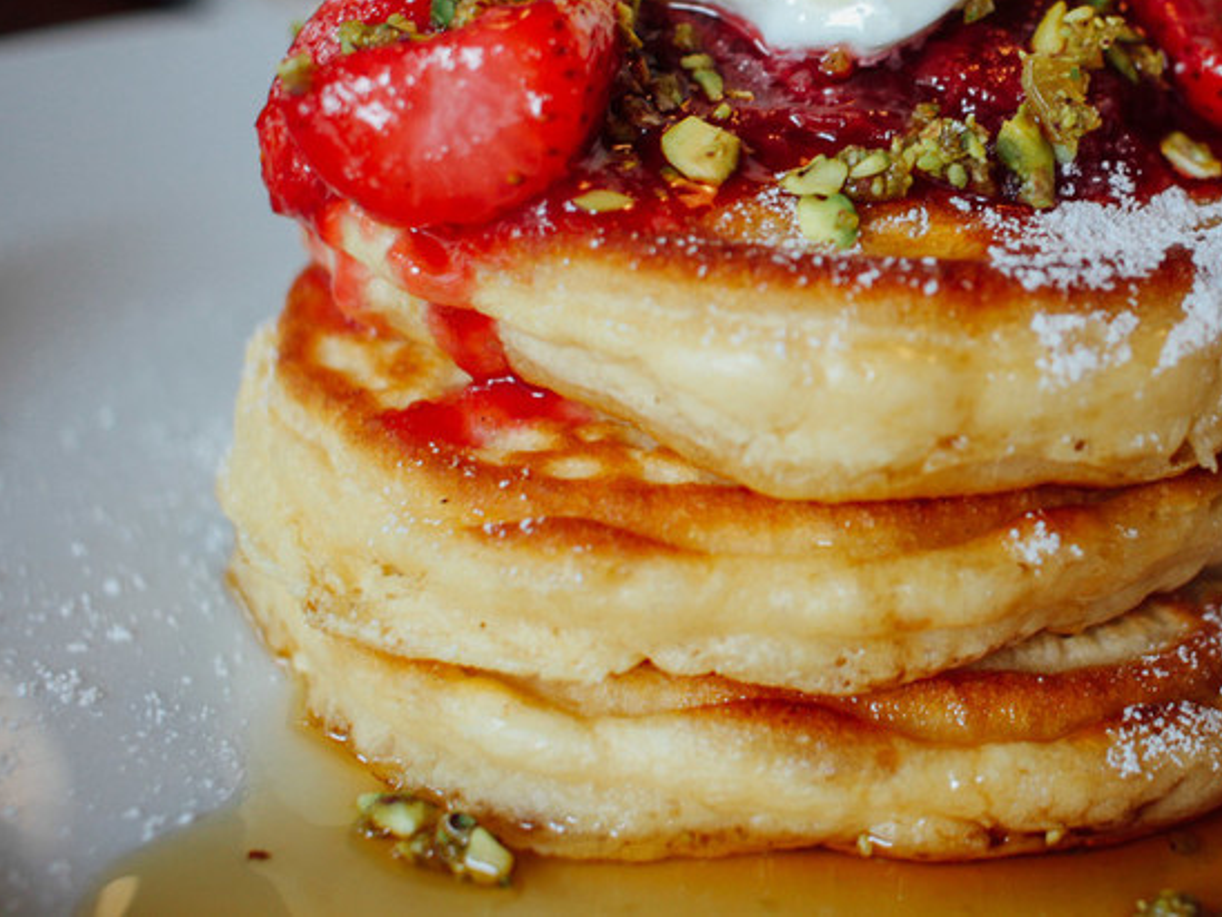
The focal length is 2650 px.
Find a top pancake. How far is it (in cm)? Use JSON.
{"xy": [890, 329], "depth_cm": 23.6}
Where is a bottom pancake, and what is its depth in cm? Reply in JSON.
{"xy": [884, 748], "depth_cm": 24.8}
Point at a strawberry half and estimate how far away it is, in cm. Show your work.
Position in the image: (435, 90)
Edges: (262, 152), (618, 23)
Apparent size = √((618 − 262)² + (152 − 23)²) = 379 px
True size ≈ 3.4 cm
Depth = focal length × true size / apparent size = 2650 × 3.4 / 379 = 23.8 cm
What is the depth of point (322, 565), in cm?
25.5
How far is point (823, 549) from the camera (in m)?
0.241
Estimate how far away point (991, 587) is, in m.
0.243
